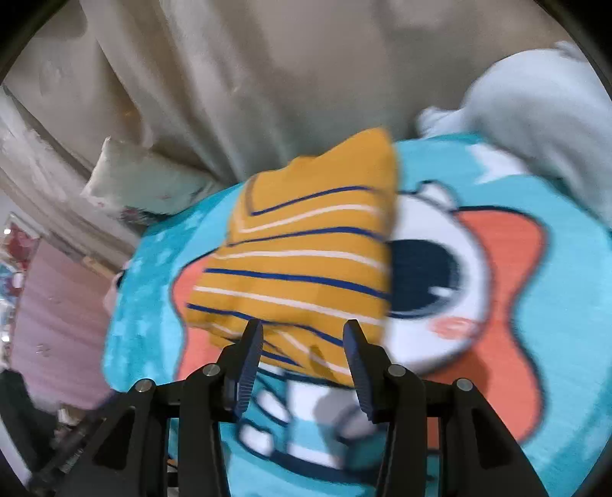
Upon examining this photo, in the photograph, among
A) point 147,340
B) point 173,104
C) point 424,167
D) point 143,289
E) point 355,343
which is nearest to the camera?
point 355,343

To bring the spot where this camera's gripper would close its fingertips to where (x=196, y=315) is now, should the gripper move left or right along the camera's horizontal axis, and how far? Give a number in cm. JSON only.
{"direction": "left", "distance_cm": 11.5}

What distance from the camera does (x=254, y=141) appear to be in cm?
39.3

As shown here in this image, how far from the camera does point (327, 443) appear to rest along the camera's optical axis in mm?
167

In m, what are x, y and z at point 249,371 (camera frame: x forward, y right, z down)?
(0.087, -0.022, 0.044)

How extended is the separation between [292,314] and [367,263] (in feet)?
0.228

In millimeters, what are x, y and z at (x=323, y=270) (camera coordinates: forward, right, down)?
(176, 16, 5)

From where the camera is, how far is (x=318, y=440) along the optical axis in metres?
0.171

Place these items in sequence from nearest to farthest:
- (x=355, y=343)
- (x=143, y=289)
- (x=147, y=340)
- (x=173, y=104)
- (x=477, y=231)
(x=355, y=343), (x=477, y=231), (x=173, y=104), (x=147, y=340), (x=143, y=289)

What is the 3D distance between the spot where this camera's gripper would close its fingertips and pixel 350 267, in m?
0.063

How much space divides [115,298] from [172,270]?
3.557 feet

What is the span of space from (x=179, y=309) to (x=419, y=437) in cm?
39.1

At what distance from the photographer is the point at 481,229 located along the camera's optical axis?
0.189 meters

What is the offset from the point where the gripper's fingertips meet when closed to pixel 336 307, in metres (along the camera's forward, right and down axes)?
(0.037, 0.023, -0.005)

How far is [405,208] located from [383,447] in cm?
24.5

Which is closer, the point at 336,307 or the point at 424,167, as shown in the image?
the point at 336,307

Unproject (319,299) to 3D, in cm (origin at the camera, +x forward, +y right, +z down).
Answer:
(17.1, 1.2, 2.6)

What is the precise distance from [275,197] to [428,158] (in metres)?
0.208

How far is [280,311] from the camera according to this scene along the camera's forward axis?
18.5 cm

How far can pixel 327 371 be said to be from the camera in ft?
0.552

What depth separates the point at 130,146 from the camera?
303 millimetres

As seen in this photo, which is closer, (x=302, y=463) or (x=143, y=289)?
(x=302, y=463)

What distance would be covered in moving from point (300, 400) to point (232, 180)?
475 millimetres

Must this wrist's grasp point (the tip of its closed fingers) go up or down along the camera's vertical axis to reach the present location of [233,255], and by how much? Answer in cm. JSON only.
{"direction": "up", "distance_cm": 4.5}

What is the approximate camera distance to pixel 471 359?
14.7 centimetres

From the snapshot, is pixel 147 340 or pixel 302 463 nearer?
pixel 302 463

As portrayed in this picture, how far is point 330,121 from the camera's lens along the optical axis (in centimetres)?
33.2
